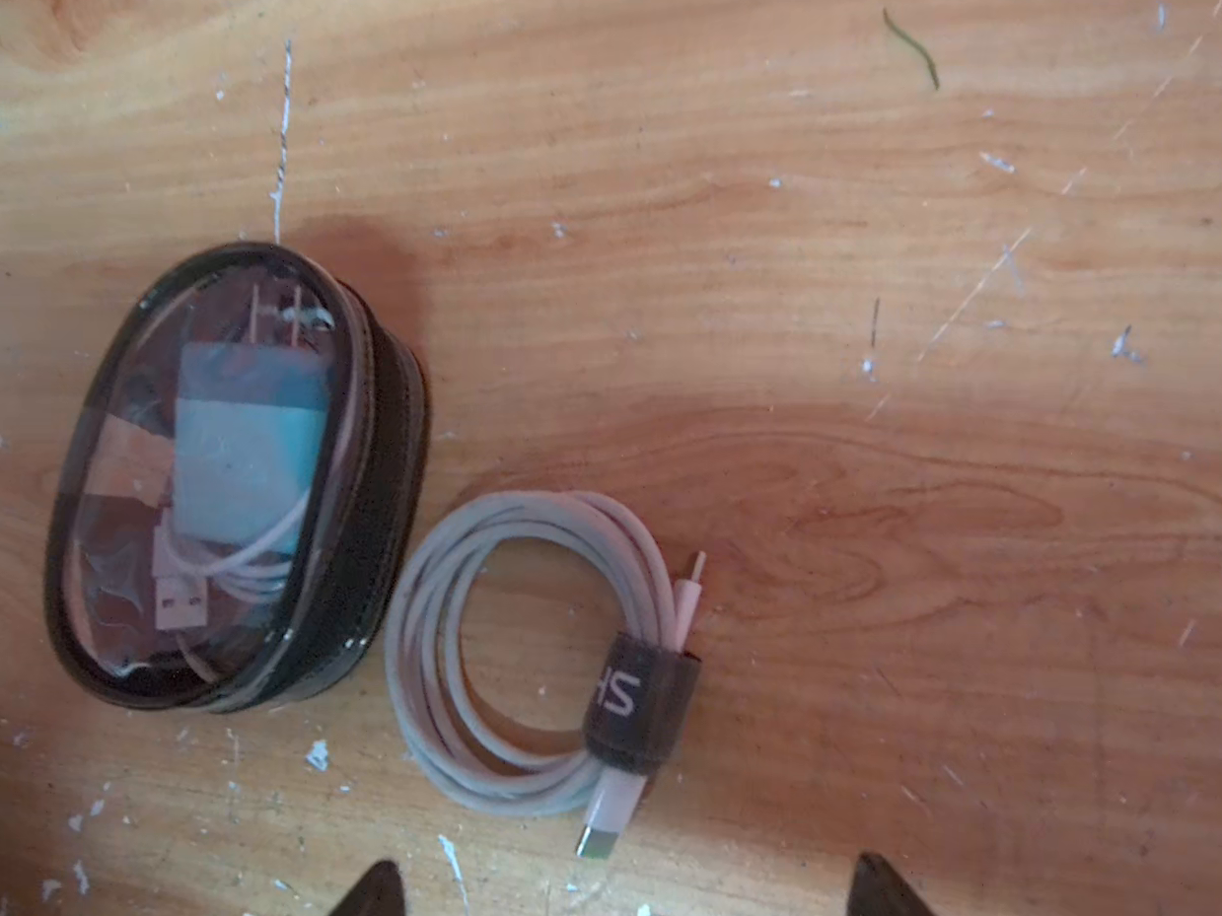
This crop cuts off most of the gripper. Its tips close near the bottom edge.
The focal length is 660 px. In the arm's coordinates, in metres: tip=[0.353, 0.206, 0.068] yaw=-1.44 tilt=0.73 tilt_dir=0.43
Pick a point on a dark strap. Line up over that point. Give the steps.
Dark strap: at (631, 696)
Where the gripper would land: (696, 820)
Error right in the image: about -0.009 m
Error up in the image: about 0.024 m
Image right, in the arm's axes = (cos(yaw), sin(yaw)) = (cos(-1.44), sin(-1.44)) = (0.130, -0.991)
Image up, in the arm's axes = (-sin(yaw), cos(yaw)) = (0.991, 0.130)
Move = error right * image right + error up * image up = -0.009 * (0.130, -0.991) + 0.024 * (0.991, 0.130) = (0.023, 0.012) m
Goal = tip + move = (0.353, 0.206) + (0.023, 0.012) = (0.376, 0.218) m
Distance to move = sqrt(0.023^2 + 0.012^2) = 0.026 m
Lined up before the move (within 0.02 m)? 0.026 >= 0.02, so no
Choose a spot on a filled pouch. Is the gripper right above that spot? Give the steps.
Filled pouch: at (237, 471)
Where the gripper would land: (696, 820)
Error right in the image: about -0.104 m
Error up in the image: about 0.072 m
Image right, in the arm's axes = (cos(yaw), sin(yaw)) = (cos(-1.44), sin(-1.44)) = (0.130, -0.991)
Image up, in the arm's axes = (-sin(yaw), cos(yaw)) = (0.991, 0.130)
Move = error right * image right + error up * image up = -0.104 * (0.130, -0.991) + 0.072 * (0.991, 0.130) = (0.058, 0.112) m
Goal = tip + move = (0.353, 0.206) + (0.058, 0.112) = (0.411, 0.318) m
Distance to move = sqrt(0.058^2 + 0.112^2) = 0.126 m
Lined up (within 0.02 m)? 0.126 >= 0.02, so no
